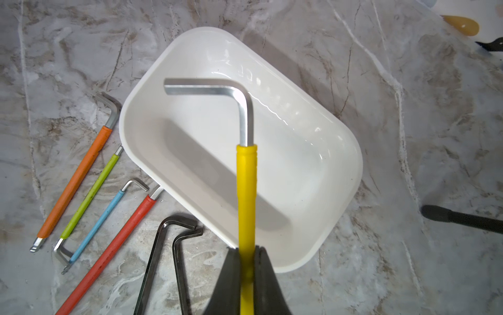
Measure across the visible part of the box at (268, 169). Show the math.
Real size: about 24.5 cm
Edge pixels: (147, 71), (335, 224)
Apparent size = sqrt((335 - 147)^2 + (224 - 71)^2) = 242 px
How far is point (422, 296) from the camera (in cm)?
23.3
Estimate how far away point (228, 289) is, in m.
0.066
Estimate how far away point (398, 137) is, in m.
0.248
